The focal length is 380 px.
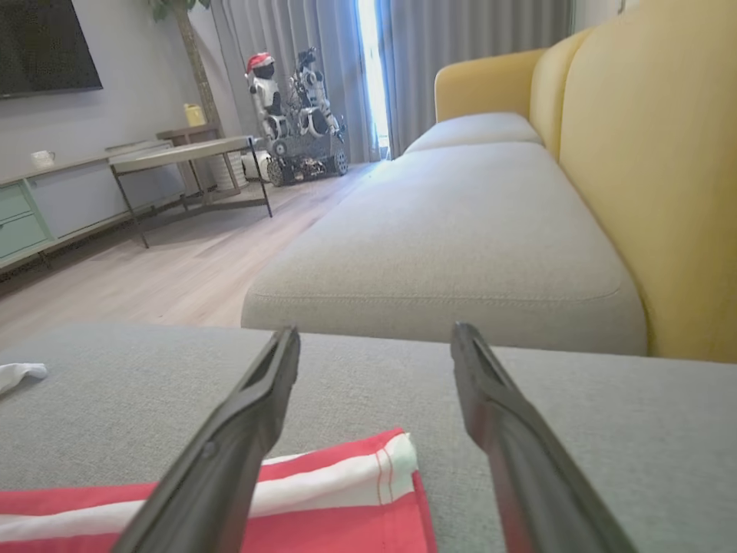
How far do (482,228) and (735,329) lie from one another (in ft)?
1.078

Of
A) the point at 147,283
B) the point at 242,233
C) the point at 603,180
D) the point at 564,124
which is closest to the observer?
the point at 603,180

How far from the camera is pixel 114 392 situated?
0.312 m

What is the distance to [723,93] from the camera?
1.094 ft

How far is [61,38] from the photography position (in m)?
2.285

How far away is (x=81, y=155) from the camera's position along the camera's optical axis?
2.418 m

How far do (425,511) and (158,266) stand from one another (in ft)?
6.481

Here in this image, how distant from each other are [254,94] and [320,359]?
12.255 feet

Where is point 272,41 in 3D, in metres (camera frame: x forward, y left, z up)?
(3.512, 0.853, 2.091)

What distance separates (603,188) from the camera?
0.688m

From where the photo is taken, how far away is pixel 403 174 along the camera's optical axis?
1074mm

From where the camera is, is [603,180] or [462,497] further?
[603,180]

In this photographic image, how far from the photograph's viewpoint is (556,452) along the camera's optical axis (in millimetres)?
66

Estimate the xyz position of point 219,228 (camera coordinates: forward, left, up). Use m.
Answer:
(2.302, 0.898, 0.285)

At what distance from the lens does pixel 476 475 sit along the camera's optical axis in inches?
7.50

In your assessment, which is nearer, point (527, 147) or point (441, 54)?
point (527, 147)

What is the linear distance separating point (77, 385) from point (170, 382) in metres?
0.098

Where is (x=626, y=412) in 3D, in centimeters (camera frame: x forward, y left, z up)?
(22.0, -15.7, -8.2)

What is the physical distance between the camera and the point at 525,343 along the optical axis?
44.4 cm

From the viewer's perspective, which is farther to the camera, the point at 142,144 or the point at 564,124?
the point at 142,144

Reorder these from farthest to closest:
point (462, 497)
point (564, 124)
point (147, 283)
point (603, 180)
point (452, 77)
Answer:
point (452, 77), point (147, 283), point (564, 124), point (603, 180), point (462, 497)

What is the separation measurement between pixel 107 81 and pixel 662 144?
323.0cm

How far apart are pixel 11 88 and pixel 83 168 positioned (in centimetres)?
52.5
